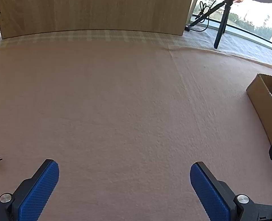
Give the depth of the spot at 233,65 relative to the camera. Give it in m.
0.467

Give the depth of the spot at 177,23 relative to the camera. Give it in m.
0.472

Give me the range from the camera to the spot at 84,185. Give it in m.
0.215

